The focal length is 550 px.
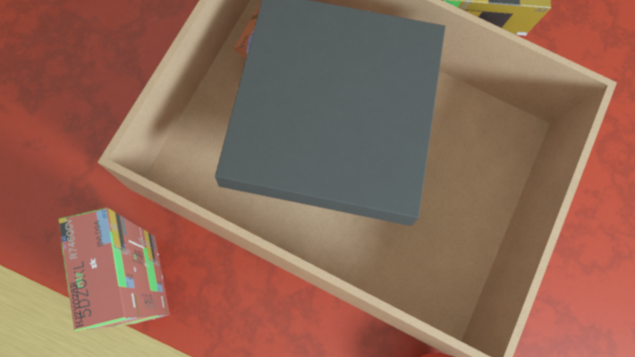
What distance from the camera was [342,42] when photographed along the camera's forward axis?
0.539 meters

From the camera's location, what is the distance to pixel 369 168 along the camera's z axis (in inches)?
19.76

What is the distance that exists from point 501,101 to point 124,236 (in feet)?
1.488

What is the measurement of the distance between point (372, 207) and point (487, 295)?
0.617 ft

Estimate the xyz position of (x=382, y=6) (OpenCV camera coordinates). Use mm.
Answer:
(70, -187, 601)

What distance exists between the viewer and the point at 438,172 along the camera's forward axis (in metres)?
0.639

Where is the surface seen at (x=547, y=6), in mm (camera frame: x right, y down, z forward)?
(258, -193, 626)

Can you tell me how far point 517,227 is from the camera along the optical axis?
0.601 meters

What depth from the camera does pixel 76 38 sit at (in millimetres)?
643

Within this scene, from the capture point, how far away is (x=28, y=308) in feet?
3.847

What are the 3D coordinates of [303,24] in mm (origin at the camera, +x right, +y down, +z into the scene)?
(-14, -152, 543)

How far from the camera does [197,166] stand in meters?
0.618

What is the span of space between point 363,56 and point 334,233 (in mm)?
196

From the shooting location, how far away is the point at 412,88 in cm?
52.8

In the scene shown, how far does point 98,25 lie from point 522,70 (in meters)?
0.486

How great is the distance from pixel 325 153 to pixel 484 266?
24.1 cm

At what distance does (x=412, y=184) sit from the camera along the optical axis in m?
0.500
